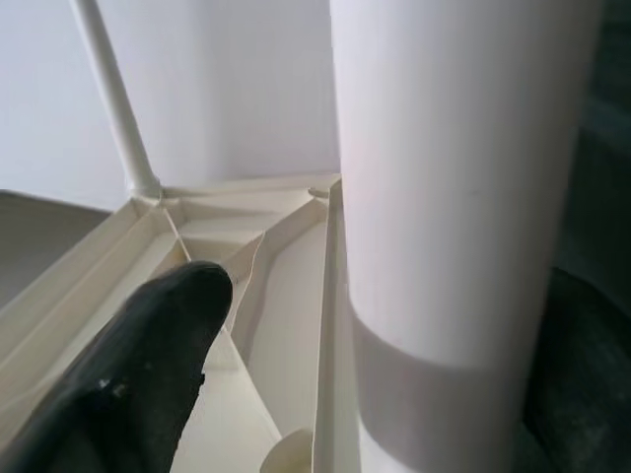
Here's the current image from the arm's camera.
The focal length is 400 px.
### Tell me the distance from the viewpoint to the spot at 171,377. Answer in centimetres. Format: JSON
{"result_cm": 6.9}

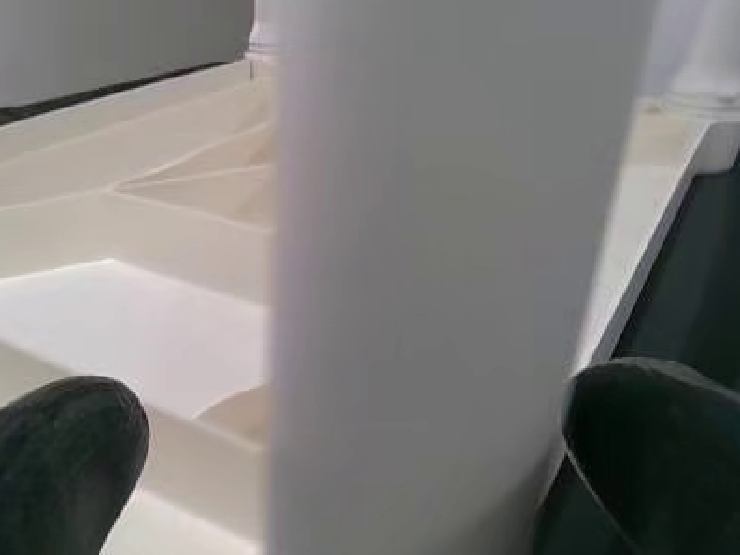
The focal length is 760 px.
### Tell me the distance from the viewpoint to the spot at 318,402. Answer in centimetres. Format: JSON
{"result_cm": 7.8}

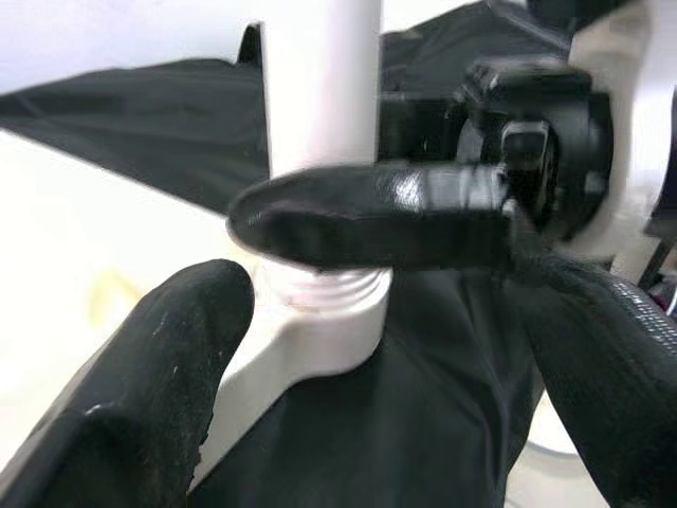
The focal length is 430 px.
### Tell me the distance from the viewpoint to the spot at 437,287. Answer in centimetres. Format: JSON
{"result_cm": 20.9}

